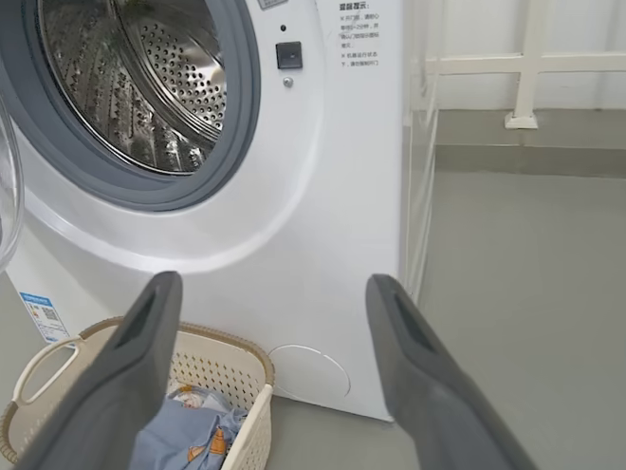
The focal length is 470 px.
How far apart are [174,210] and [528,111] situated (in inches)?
36.14

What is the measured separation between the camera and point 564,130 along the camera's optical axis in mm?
1103

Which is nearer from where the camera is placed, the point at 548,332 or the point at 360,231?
the point at 360,231

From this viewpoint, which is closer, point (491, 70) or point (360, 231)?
point (360, 231)

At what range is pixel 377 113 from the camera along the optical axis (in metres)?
0.369

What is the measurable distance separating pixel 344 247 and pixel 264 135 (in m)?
0.129

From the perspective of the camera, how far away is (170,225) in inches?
20.71

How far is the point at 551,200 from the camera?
1.007 metres

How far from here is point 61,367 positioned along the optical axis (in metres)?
0.552

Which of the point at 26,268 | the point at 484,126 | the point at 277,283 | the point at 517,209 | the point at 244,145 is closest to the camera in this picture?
the point at 244,145

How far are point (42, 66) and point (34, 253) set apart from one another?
25.4 cm

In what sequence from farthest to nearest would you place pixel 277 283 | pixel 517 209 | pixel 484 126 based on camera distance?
pixel 484 126 > pixel 517 209 > pixel 277 283

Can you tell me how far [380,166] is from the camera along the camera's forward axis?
39.2 centimetres

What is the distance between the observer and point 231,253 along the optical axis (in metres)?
0.510

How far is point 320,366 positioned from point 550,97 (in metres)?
0.966

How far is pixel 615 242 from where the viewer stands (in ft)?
2.846

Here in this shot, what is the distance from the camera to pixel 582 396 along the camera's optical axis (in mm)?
613

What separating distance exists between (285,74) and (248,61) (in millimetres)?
34

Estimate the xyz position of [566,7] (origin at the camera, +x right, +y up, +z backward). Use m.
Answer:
(0.539, 0.485, -1.022)

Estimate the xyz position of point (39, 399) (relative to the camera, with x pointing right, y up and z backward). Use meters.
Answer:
(-0.318, -0.193, -0.519)

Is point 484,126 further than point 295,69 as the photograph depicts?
Yes

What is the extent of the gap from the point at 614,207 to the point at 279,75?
0.839 meters

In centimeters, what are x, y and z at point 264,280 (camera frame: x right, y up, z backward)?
(-5.3, -4.9, -50.5)
